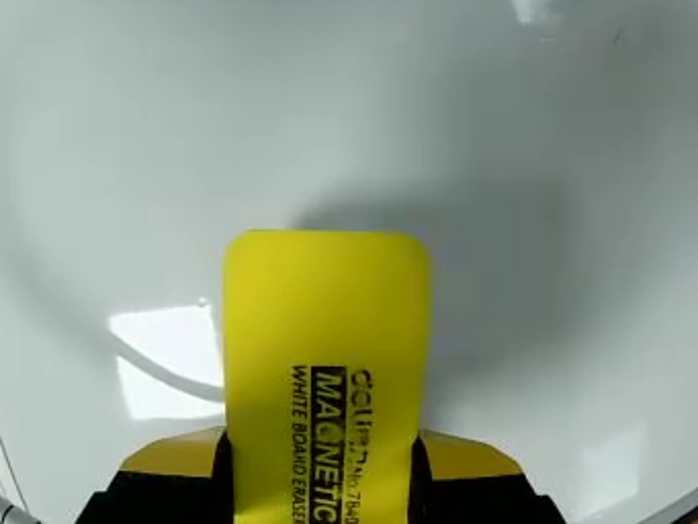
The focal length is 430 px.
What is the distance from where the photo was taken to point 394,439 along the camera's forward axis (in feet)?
0.312

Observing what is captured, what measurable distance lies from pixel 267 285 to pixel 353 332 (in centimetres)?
2.1

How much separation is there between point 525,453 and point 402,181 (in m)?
0.125

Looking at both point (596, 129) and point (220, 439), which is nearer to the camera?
point (220, 439)

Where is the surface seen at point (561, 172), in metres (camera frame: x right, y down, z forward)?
(0.087, -0.036, 0.159)

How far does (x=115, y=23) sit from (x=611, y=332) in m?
0.254

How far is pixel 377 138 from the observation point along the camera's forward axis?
0.505 ft

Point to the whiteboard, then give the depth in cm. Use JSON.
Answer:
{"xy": [269, 15], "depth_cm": 15.1}

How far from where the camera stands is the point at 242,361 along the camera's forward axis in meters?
0.092

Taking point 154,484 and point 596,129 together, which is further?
point 596,129

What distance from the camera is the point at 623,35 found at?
0.526ft

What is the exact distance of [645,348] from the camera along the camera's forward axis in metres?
0.164

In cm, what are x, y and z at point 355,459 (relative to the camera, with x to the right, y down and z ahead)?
(0.2, 4.6, 9.4)

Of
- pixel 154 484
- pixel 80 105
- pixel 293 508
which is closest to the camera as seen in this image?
pixel 154 484

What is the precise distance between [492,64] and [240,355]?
0.145m

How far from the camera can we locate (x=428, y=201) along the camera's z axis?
156 mm

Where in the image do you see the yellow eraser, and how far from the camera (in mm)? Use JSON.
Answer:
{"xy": [328, 402], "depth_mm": 94}

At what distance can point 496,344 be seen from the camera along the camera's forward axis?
15.8cm

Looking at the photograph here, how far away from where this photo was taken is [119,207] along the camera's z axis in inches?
5.86
